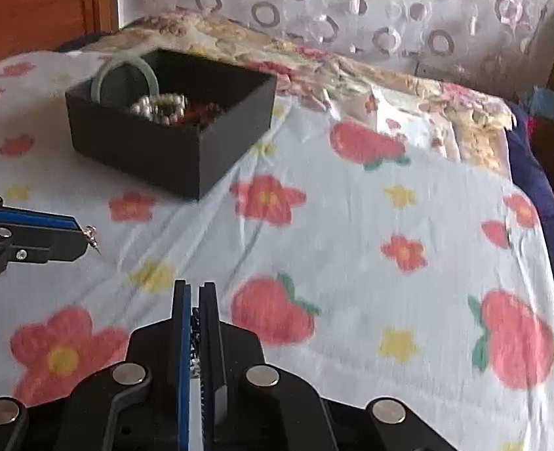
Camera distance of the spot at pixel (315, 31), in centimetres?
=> Approximately 194.3 cm
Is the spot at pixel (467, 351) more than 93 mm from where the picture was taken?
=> Yes
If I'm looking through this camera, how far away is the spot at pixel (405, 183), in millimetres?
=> Approximately 343 mm
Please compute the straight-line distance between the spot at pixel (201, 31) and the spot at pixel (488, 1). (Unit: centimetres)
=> Approximately 143.8 cm
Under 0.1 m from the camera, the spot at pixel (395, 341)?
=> No
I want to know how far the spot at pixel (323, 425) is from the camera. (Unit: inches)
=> Approximately 2.6 in
